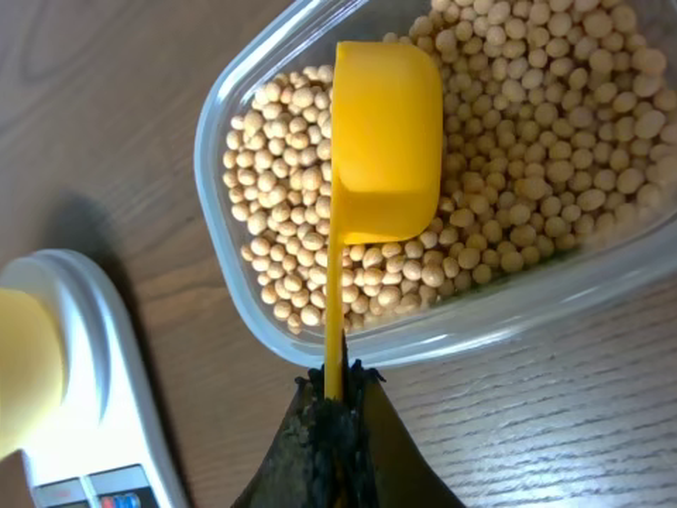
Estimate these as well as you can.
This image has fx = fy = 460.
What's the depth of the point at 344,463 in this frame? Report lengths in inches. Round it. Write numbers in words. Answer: three inches
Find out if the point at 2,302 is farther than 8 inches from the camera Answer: yes
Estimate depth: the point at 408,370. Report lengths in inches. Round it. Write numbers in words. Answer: eight inches
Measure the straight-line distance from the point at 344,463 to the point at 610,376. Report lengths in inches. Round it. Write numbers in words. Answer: six inches
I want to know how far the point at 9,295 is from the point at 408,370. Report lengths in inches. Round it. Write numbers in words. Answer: ten inches
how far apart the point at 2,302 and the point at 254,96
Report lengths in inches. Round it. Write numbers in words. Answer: eight inches
